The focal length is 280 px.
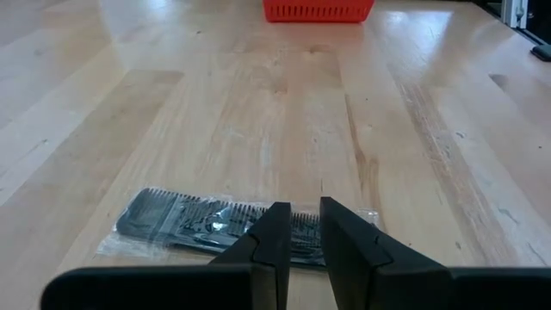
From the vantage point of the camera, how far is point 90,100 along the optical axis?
8.32 inches

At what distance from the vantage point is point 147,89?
225 mm

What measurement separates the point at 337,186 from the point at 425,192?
0.165 feet

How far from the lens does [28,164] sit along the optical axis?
162 mm

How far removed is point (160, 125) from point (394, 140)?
0.162m

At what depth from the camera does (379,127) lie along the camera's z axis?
200mm

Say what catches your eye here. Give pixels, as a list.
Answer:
- clear wrapper [225,226]

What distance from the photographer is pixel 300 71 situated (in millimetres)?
257

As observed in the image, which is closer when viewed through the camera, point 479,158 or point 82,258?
point 82,258

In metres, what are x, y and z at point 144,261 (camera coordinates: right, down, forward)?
(-0.060, 0.046, 0.124)

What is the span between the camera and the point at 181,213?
142 mm

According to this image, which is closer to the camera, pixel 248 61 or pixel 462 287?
pixel 462 287

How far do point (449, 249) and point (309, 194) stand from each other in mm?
73

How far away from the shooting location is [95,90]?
22.1cm

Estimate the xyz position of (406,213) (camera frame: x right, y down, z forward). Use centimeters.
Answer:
(6.9, 2.9, 14.8)

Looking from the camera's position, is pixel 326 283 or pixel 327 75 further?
pixel 327 75

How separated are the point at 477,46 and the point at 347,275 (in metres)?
0.354

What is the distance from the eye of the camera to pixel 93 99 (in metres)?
0.212
